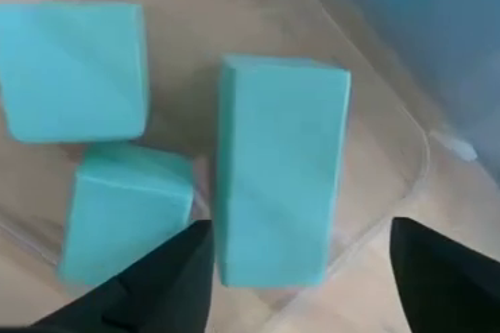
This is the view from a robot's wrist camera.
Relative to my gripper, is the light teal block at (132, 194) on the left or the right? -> left
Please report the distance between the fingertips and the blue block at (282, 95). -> 36 mm
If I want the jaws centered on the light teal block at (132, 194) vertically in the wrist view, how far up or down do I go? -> 10 mm up
